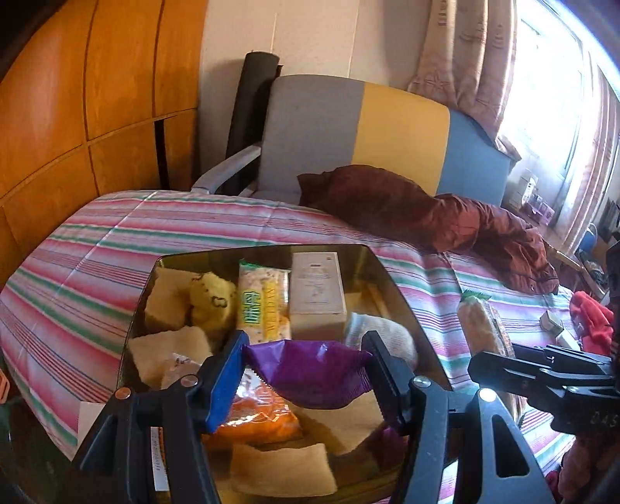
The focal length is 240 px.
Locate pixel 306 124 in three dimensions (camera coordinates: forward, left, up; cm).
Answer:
(81.9, -0.9, 58.2)

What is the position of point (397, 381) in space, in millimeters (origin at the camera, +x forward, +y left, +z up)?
(76, -34, -41)

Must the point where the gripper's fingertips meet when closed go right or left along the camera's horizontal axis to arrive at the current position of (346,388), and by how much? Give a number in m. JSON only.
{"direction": "right", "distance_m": 0.020}

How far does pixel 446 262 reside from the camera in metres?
0.391

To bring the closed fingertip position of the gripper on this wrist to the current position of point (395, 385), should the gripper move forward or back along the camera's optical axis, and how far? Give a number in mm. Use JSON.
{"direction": "back", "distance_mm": 56}

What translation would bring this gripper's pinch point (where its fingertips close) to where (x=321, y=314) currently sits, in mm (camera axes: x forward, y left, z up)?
(80, -15, -4)

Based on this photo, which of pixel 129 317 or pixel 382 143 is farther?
pixel 382 143

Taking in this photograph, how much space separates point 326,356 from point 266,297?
12.2 centimetres

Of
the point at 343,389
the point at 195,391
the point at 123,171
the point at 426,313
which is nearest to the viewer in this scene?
the point at 195,391

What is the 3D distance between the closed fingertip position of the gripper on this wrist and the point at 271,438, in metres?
0.083

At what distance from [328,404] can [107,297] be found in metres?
0.329

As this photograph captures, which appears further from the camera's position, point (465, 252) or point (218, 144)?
point (218, 144)

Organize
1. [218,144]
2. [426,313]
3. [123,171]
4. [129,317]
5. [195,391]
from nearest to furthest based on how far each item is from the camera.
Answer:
[195,391] < [129,317] < [426,313] < [123,171] < [218,144]

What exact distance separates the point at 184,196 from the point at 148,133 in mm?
636

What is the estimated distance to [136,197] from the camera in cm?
47.5

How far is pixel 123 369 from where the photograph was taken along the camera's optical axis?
0.471 ft

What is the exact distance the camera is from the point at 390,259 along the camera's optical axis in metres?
0.374

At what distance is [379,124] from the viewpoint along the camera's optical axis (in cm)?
77.0

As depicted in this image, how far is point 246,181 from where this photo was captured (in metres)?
1.033

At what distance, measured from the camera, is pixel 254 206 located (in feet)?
1.506

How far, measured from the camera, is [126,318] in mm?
237

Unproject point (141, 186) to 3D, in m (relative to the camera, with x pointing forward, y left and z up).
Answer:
(0.819, 0.716, 0.369)

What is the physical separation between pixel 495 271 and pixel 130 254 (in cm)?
72.0

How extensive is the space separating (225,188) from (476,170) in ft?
3.789

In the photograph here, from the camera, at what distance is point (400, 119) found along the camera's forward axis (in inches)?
29.31

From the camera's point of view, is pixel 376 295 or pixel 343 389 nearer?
pixel 343 389

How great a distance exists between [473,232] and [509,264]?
120mm
